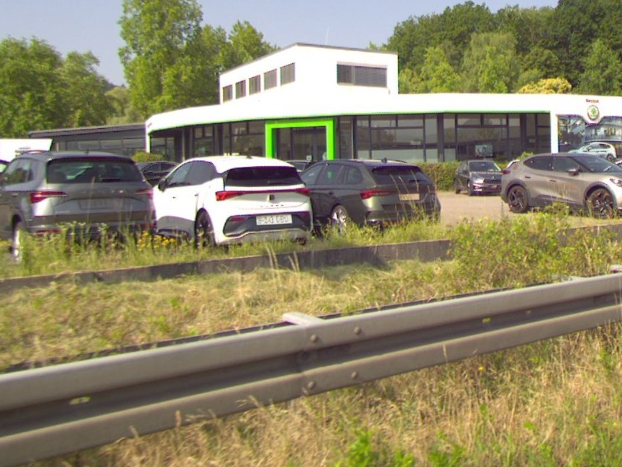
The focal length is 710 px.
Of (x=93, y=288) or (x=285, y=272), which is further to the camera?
(x=285, y=272)

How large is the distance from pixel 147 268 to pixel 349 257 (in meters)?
2.77

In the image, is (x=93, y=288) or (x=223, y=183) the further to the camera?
(x=223, y=183)

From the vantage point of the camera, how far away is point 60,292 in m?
8.21

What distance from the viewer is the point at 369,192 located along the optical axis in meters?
12.3

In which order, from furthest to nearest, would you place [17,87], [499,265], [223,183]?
1. [17,87]
2. [223,183]
3. [499,265]

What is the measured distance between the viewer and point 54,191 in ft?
33.3

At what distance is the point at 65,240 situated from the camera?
9639mm

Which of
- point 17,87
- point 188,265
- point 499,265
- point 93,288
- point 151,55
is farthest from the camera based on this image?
point 151,55

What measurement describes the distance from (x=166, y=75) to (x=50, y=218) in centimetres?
5977

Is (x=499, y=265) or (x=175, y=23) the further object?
(x=175, y=23)

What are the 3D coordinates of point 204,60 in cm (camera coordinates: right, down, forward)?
(-1042, -1652, 7227)

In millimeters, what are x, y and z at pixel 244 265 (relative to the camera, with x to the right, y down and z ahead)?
(-830, 392, 9602)

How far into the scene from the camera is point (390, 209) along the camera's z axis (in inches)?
482

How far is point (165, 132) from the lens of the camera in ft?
170

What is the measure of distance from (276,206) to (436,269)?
9.59 feet

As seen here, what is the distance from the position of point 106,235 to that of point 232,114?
3082 cm

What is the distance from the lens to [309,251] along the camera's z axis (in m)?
10.0

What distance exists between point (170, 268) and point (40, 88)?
5856 cm

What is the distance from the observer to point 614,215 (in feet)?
46.3

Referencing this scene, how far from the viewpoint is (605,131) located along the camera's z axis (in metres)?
36.2

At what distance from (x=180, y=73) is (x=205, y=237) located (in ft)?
200

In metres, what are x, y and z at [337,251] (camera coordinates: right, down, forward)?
(0.40, 0.24, 10.22)
